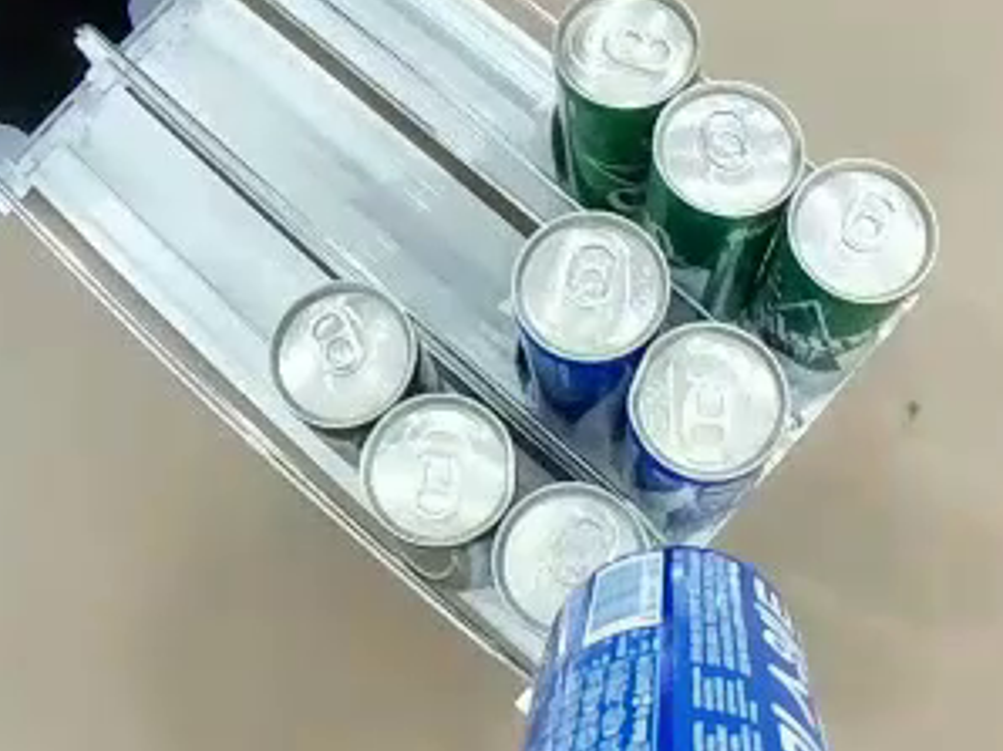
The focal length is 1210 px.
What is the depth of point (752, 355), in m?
0.39
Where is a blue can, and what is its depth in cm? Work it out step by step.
Location: (594, 287)
Edges: (576, 213), (612, 394)
Apparent size = √((612 - 576)² + (394 - 213)²) = 185 px
True size ≈ 6.3 cm
Distance = focal length × true size / apparent size = 1210 × 6.3 / 185 = 41.2 cm
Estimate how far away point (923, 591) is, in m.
0.53
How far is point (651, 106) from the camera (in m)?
0.40
